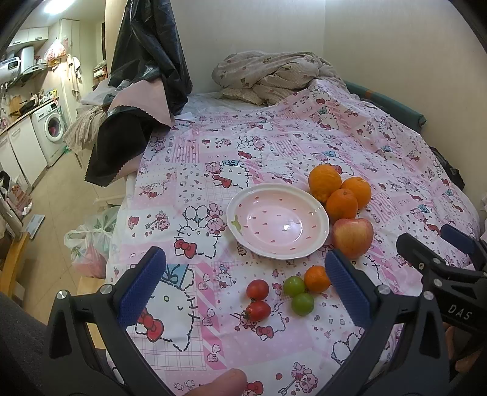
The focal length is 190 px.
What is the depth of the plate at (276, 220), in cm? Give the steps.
Real span ≈ 19.9 cm
Edges: (226, 211), (329, 231)
Span in the image = √((329 - 226)² + (231 - 211)²) = 105 px
Distance from the camera = focal length × real span / span in the image = 190 × 19.9 / 105 = 36.0 cm
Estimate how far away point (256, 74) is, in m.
0.971
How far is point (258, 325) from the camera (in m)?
0.209
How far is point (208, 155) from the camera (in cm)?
55.1
